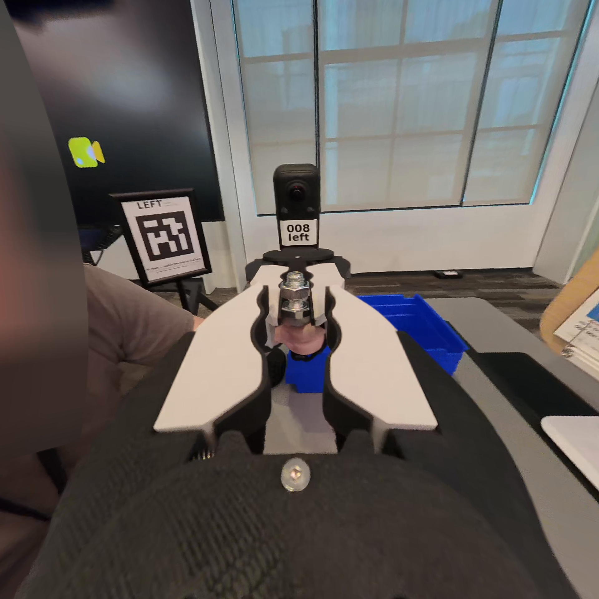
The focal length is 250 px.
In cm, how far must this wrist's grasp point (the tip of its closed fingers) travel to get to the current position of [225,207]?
253.9

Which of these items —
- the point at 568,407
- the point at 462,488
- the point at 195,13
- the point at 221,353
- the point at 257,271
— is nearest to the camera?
the point at 462,488

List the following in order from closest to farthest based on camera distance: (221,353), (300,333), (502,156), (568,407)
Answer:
(221,353), (300,333), (568,407), (502,156)

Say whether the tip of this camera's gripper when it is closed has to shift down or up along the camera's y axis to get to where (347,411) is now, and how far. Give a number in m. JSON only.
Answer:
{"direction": "down", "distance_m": 0.037}

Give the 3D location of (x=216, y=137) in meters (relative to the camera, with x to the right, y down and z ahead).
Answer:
(-0.729, -1.432, 2.220)

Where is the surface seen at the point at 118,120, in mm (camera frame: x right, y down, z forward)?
(-889, -877, 1234)

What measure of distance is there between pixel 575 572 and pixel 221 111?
307.5cm

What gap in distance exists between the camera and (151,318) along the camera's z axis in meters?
0.415

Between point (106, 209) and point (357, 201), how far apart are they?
229.0 centimetres

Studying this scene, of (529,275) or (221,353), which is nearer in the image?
(221,353)

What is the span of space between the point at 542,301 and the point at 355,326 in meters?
3.092

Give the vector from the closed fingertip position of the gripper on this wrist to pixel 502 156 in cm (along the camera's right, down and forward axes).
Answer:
(206.2, -144.3, 240.6)

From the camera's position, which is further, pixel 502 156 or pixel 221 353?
pixel 502 156

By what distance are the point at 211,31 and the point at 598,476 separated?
3.310 meters

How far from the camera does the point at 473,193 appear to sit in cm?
270.2

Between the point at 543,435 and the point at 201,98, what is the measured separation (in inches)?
64.12

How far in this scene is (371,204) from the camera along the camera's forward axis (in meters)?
2.808

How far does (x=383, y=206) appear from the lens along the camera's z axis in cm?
281.1

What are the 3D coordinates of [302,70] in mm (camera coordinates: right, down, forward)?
(31, -2138, 2345)

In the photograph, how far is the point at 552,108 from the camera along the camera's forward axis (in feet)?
7.769

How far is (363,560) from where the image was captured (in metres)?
0.040

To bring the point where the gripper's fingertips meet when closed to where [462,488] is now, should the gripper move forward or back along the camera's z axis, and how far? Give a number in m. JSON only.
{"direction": "back", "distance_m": 0.094}

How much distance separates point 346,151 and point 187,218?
2298 mm

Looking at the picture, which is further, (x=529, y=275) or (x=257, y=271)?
(x=529, y=275)

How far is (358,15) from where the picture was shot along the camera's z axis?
217.4 cm

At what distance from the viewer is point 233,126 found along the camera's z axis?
2.478m

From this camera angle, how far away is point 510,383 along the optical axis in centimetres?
45.5
